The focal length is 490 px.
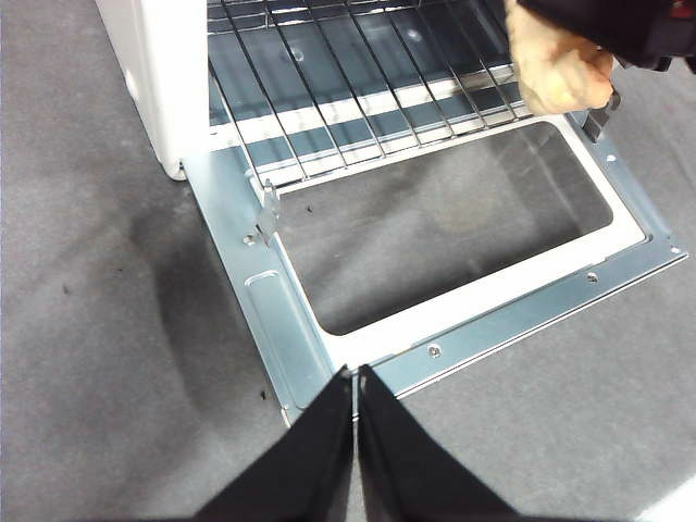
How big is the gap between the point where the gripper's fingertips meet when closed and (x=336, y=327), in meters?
0.177

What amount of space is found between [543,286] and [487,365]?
6.1 centimetres

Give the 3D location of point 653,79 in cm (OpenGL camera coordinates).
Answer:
(29.0, 17.8, -48.4)

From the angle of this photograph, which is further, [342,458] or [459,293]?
[459,293]

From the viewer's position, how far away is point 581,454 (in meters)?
0.308

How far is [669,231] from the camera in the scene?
0.343 metres

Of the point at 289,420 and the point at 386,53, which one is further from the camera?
the point at 386,53

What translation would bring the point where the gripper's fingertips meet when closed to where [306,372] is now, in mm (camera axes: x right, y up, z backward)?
(-26, -25, -121)

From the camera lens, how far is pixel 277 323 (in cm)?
25.1

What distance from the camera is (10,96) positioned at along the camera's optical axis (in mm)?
306

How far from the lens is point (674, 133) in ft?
1.507

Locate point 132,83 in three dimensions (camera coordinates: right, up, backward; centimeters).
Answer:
(-11.8, 9.4, -26.3)

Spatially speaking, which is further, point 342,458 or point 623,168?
point 623,168

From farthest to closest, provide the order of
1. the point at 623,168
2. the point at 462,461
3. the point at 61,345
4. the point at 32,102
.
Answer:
the point at 623,168 → the point at 32,102 → the point at 462,461 → the point at 61,345

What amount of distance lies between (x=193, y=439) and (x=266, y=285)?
88mm

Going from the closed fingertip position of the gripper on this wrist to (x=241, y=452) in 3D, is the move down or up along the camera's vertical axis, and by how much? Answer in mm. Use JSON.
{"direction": "down", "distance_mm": 71}

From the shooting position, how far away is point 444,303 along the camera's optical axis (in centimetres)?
28.0

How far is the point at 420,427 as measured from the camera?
3.45 inches

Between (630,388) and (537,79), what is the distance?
21.5 cm

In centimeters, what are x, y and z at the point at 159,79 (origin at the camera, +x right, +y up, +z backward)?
(-8.4, 7.7, -21.1)

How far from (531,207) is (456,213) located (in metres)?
0.065

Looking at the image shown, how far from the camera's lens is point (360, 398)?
99 mm

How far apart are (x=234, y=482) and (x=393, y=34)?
1.221 ft

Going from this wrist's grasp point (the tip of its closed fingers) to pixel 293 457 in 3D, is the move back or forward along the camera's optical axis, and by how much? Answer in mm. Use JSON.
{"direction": "back", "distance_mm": 44}

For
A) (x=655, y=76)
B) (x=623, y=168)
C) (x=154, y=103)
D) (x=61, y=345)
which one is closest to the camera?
(x=154, y=103)

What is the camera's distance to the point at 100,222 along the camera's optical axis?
28.9 centimetres

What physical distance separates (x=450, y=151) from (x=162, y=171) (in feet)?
0.681
